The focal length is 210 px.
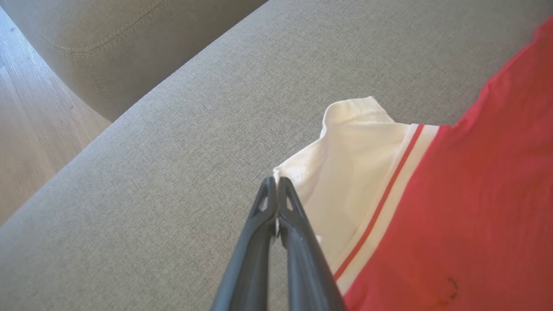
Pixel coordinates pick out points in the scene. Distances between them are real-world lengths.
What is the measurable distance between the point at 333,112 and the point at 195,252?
0.145 metres

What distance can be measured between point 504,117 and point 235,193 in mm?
213

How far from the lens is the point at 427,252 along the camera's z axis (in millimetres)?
133

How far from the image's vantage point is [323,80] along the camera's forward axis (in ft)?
0.580

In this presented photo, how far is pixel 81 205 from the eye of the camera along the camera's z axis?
16.7 cm

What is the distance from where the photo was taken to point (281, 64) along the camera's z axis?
18.4cm

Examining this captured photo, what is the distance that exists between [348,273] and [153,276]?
0.134 m

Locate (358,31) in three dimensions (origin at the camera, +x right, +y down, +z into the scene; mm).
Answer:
(74, -121, 188)

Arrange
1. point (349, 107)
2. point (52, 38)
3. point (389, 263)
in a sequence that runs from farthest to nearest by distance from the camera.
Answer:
1. point (52, 38)
2. point (349, 107)
3. point (389, 263)

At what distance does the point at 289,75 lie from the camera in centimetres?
18.0

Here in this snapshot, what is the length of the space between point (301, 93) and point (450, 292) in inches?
6.83

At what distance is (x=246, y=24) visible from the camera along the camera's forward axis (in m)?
0.204

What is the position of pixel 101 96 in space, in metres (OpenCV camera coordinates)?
(-0.264, -0.102, 0.308)

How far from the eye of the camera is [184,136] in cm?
17.3

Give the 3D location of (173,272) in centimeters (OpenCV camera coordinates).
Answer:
(-7.3, 7.6, 14.7)

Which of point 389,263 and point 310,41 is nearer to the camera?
point 389,263

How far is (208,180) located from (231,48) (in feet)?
0.416

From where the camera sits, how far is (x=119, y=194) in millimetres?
165

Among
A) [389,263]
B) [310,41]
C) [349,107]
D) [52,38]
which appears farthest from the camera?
[52,38]

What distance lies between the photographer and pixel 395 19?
0.189m

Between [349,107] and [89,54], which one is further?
[89,54]

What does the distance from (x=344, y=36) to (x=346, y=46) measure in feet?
0.037
